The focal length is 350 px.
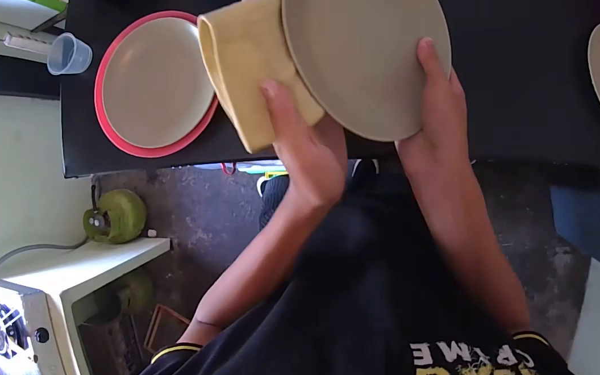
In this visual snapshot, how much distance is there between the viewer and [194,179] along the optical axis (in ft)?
5.304

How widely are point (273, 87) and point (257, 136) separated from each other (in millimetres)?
37

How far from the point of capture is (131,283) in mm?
1613

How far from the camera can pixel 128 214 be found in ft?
5.014

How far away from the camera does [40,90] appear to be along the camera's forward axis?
1.330 m

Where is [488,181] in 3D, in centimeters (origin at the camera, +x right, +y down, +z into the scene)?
(82.5, -4.5, 137.7)

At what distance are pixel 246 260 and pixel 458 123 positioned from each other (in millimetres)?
251

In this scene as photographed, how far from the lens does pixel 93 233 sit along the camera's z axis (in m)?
1.463

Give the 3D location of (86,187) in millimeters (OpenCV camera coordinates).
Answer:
(-987, -25, 1406)

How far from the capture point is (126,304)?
1.461m

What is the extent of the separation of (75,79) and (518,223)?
1735 mm

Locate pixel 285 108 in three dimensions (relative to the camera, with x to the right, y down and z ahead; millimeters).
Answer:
(-9, -53, 228)

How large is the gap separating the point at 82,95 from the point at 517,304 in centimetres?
73.3

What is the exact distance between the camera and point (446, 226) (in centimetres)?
31.0

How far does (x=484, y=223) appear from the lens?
0.302 m

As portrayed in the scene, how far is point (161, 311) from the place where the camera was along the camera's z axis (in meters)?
1.733
